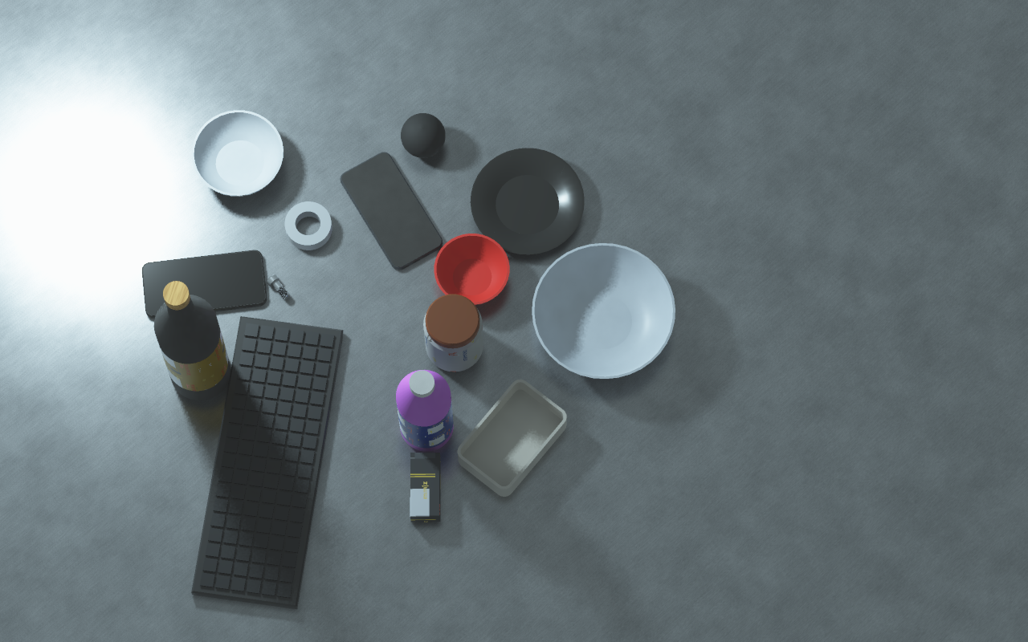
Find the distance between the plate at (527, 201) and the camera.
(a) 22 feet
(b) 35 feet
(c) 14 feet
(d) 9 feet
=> (c)
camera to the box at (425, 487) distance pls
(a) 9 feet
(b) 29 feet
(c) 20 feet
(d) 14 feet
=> (d)
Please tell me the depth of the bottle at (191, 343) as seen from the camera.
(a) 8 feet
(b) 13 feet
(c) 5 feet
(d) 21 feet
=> (b)
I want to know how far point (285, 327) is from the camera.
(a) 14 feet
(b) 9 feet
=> (a)
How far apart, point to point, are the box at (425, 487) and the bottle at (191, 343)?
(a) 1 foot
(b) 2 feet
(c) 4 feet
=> (a)
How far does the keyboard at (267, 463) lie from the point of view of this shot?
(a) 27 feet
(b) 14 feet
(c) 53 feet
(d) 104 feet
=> (b)
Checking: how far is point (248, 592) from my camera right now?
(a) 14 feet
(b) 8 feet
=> (a)
